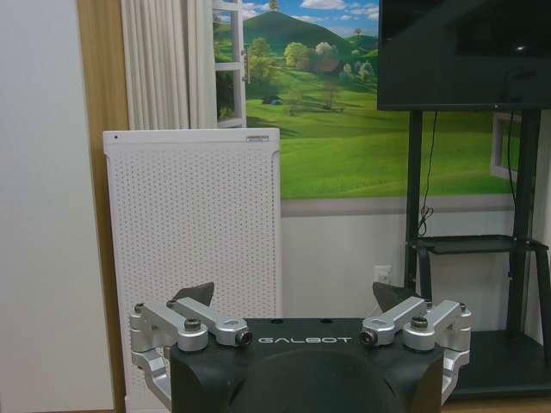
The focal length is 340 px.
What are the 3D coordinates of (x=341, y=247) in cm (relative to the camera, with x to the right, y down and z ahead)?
(31.1, 17.2, 163.8)

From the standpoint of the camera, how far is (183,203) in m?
1.07

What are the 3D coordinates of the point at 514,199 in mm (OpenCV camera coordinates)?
(1131, -59, 1604)

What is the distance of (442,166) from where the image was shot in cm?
159.0

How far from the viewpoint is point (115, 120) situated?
49.86 inches

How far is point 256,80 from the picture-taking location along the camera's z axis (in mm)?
1520

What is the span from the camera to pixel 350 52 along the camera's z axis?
1.51 meters

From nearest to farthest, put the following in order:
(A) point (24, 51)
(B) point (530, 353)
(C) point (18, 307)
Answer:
(A) point (24, 51) < (C) point (18, 307) < (B) point (530, 353)

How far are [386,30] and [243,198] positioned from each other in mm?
824

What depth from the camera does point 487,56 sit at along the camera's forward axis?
4.214ft

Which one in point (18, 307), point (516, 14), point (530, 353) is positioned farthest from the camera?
point (530, 353)

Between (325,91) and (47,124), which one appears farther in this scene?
(325,91)

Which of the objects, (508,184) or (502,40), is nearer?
(502,40)

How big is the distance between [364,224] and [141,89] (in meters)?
1.14

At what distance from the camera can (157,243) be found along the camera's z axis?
108.9cm

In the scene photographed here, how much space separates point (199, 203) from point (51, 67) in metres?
0.61

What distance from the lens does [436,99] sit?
130.0 centimetres

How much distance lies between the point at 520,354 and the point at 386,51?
55.32 inches

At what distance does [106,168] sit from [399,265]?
4.419 feet

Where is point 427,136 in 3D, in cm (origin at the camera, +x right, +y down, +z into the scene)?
(69.8, -34.9, 156.8)

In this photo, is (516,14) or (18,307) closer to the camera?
(18,307)

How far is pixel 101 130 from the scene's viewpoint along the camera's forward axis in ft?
3.76

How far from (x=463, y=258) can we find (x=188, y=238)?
133.4cm
